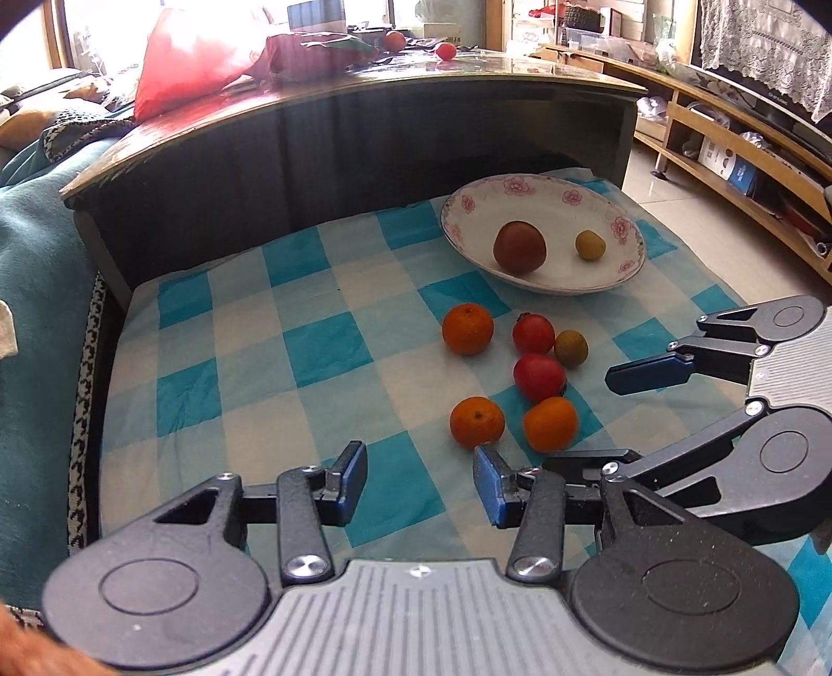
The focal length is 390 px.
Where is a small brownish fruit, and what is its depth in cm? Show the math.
Pixel: (571, 349)
Edge pixels: (571, 329), (571, 368)
Apparent size = 368 - 329 = 39 px
Physical size ≈ 2.6 cm
Distance from the camera = focal length · physical size / apparent size = 390 · 2.6 / 39 = 26.0 cm
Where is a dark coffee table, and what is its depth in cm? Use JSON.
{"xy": [364, 120], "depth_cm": 28.4}
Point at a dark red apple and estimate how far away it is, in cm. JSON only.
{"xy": [519, 247], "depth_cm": 27.7}
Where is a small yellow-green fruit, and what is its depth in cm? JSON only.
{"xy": [589, 245], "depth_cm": 29.8}
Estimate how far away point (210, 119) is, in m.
0.236
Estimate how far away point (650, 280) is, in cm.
30.3
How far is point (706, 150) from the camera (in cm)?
90.0
